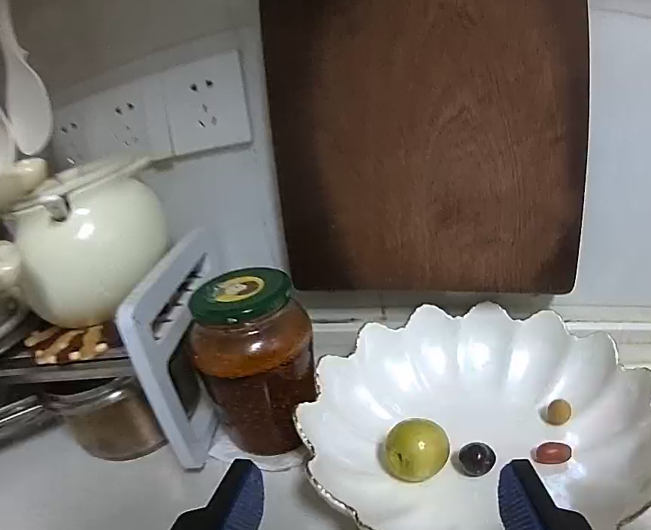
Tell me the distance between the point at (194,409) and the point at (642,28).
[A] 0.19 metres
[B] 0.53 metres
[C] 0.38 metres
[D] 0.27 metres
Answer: B
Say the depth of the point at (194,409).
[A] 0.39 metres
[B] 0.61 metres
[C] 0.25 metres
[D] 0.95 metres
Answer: A
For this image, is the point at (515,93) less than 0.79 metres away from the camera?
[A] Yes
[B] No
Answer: A
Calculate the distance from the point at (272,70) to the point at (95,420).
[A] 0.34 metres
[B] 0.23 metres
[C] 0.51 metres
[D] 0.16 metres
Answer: A
